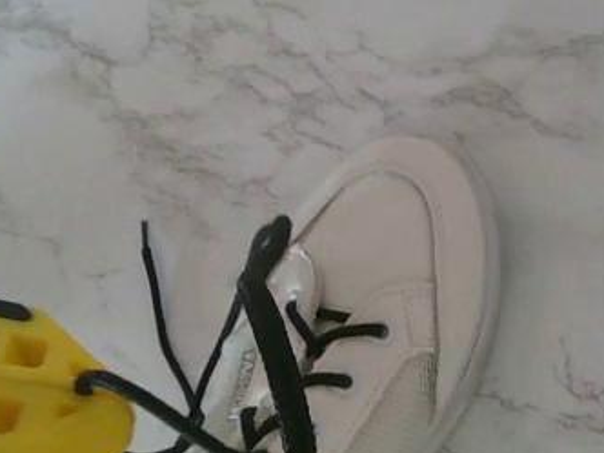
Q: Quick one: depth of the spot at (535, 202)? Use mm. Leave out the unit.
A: 272
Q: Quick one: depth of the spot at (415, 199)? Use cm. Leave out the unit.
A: 24.3
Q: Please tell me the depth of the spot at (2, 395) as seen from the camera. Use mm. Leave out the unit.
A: 168
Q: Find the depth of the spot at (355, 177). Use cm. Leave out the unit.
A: 25.6
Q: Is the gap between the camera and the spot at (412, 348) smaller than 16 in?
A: yep
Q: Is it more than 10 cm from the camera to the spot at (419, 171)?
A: yep
